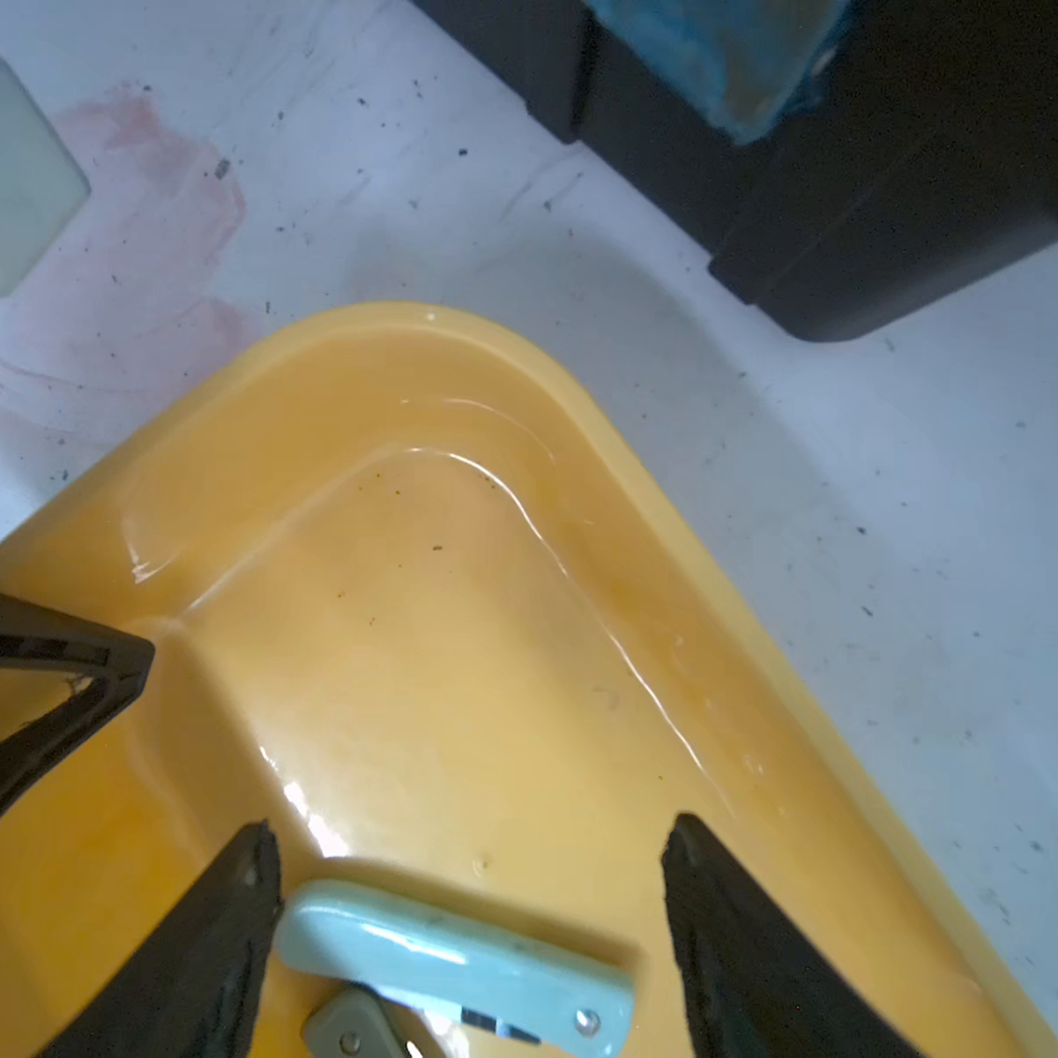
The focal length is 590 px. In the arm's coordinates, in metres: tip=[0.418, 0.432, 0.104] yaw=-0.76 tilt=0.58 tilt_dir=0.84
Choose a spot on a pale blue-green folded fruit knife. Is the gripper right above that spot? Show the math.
Pale blue-green folded fruit knife: pixel (450, 962)
Going straight down, the gripper lands at: (471, 743)
Error right in the picture ≈ -0.006 m
Error up in the picture ≈ -0.052 m
Picture right, in the arm's axes = (cos(yaw), sin(yaw)) = (cos(-0.76), sin(-0.76)) = (0.725, -0.689)
Picture up, in the arm's axes = (-sin(yaw), cos(yaw)) = (0.689, 0.725)
Move = error right × picture right + error up × picture up = -0.006 × (0.725, -0.689) + (-0.052) × (0.689, 0.725) = (-0.040, -0.034) m
Target = tip + move = (0.418, 0.432) + (-0.040, -0.034) = (0.378, 0.398) m
Length of the move = √((-0.040)² + (-0.034)²) = 0.052 m
Lined up (within 0.02 m)? 0.052 ≥ 0.02, so no
